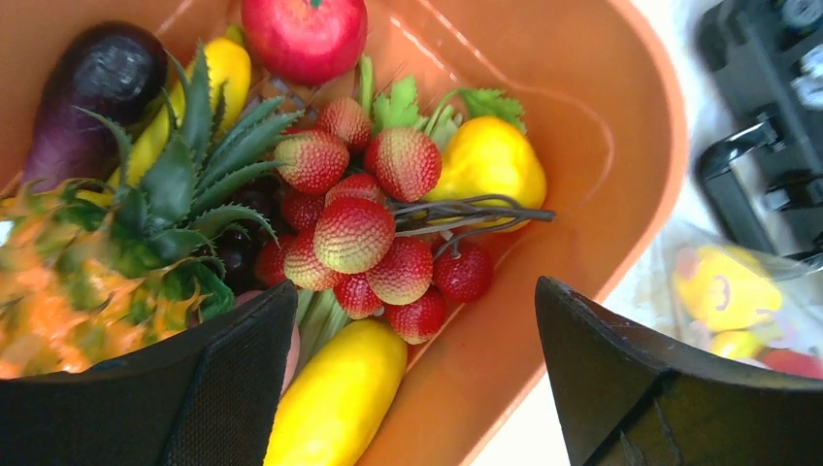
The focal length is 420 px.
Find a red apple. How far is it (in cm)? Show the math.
Pixel: (304, 33)
Edges: (247, 43), (364, 43)
Size in pixels = 364 - 247 = 117 px
True size ≈ 6.8 cm
Depth = focal length · true size / size in pixels = 420 · 6.8 / 117 = 24.4 cm
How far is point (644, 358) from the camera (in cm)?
7.9
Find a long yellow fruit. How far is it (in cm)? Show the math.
Pixel: (338, 397)
Edges: (295, 379), (379, 423)
Size in pixels = √((379 - 295)² + (423 - 379)²) = 95 px
True size ≈ 5.3 cm
Depth = focal length · true size / size in pixels = 420 · 5.3 / 95 = 23.4 cm
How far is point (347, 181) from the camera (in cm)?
22.3
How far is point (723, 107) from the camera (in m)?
0.37
